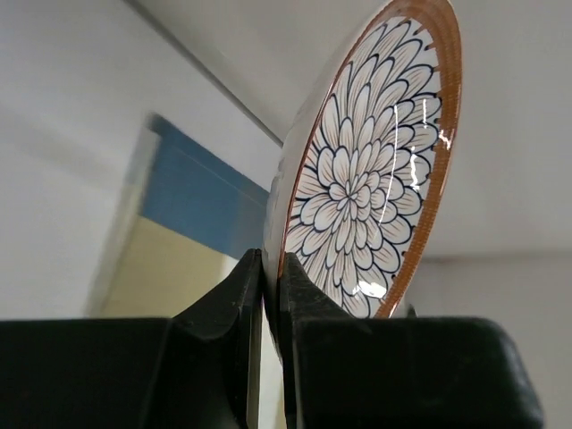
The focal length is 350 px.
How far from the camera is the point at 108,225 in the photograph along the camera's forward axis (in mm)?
304

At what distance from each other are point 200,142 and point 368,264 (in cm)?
25.7

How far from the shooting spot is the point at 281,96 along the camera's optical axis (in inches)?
18.44

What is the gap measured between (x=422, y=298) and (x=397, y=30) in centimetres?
88.5

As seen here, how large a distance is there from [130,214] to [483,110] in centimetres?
43.1

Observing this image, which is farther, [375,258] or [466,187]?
[466,187]

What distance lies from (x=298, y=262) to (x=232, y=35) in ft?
1.149

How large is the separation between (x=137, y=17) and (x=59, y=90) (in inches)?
5.09

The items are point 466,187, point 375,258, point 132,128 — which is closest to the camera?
point 375,258

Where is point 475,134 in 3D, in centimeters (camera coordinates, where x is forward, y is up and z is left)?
(48.3, 11.8, -25.9)

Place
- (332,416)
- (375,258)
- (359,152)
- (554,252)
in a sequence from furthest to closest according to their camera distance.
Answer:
(554,252) > (375,258) > (359,152) > (332,416)

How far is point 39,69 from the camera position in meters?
0.278

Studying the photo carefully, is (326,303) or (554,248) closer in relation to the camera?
(326,303)

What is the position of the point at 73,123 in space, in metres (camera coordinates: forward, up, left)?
(0.293, 0.081, 0.182)

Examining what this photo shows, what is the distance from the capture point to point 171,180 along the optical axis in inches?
14.28

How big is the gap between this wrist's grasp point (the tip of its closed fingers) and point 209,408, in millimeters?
97

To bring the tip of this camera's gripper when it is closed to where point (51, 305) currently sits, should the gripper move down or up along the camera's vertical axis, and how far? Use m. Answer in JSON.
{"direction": "down", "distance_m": 0.049}

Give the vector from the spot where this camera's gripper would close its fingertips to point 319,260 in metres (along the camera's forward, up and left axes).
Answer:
(0.044, -0.006, -0.023)

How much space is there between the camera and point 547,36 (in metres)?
0.339

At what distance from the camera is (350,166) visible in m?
0.192

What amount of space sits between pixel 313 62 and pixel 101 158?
255 mm

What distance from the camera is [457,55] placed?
0.197 metres

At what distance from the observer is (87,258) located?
0.941 feet

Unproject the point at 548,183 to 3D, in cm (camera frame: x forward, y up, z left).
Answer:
(56.8, 5.9, -42.7)

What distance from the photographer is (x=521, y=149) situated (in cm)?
49.9

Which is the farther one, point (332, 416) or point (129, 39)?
point (129, 39)

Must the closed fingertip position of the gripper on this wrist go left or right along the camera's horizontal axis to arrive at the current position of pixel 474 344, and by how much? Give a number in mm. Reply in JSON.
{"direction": "right", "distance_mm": 23}
